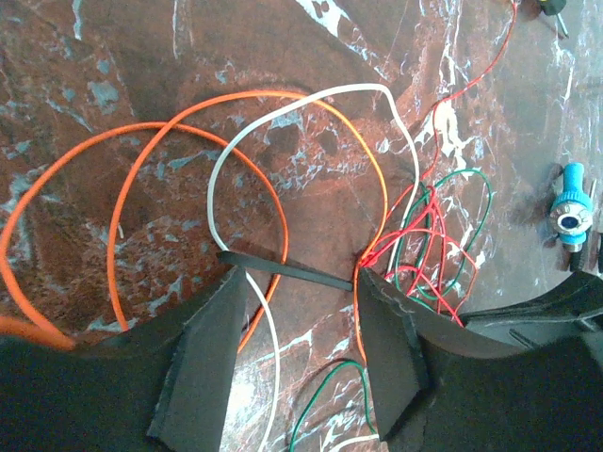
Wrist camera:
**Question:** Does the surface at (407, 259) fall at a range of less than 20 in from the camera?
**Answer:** Yes.

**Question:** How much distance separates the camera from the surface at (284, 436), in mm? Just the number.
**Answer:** 180

